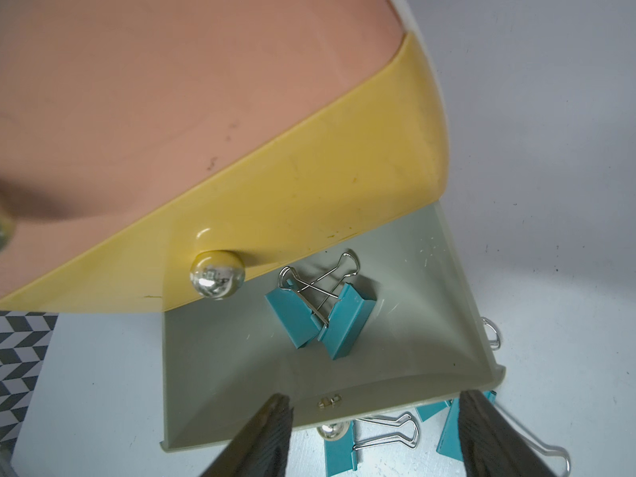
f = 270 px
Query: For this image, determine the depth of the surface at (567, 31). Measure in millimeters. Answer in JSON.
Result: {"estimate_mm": 196}
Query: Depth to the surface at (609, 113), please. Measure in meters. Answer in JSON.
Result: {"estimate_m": 0.170}
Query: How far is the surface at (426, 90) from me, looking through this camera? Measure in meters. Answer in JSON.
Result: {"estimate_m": 0.058}
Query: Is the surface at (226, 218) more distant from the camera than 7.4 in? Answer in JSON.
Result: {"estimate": false}
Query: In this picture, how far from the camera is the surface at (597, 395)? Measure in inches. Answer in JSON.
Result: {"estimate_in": 5.6}
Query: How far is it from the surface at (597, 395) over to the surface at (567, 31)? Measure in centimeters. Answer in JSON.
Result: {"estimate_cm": 25.5}
